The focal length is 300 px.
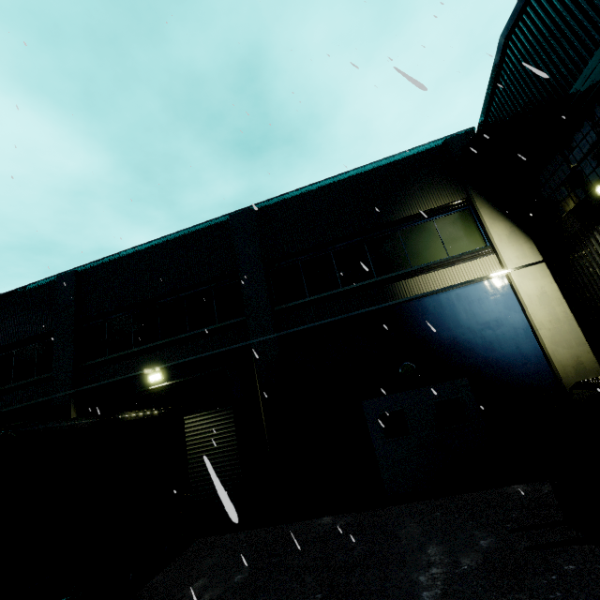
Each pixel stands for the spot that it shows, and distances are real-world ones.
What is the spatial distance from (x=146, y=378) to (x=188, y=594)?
21.5 ft

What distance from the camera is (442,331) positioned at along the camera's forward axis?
8.77m

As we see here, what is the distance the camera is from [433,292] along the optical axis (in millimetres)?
8859

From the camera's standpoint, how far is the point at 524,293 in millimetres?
8328

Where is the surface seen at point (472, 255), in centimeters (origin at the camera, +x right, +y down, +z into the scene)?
(524, -136, 913)

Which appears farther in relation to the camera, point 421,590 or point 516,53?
point 516,53

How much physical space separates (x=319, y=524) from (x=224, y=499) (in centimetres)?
854

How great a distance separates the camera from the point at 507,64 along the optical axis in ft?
26.3

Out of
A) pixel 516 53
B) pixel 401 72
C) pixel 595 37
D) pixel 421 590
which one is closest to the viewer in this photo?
pixel 401 72

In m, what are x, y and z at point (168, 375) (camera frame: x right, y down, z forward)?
(-4.59, 2.63, 10.46)

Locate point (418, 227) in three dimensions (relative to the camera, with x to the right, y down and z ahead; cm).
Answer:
(391, -239, 988)

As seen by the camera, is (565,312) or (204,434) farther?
(204,434)

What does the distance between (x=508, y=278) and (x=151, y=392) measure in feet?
40.2

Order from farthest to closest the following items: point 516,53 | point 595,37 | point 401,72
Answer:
point 516,53, point 595,37, point 401,72

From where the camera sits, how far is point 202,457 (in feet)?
31.9

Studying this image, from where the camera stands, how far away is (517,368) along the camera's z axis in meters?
8.09

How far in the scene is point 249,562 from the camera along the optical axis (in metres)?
6.47

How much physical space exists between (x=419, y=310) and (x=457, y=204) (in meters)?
3.73

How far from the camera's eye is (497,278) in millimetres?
8789

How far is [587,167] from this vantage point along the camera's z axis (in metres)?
6.74

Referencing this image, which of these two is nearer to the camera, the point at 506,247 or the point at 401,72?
the point at 401,72

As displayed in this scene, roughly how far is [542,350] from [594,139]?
16.5ft

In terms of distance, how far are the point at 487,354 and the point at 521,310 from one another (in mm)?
1598
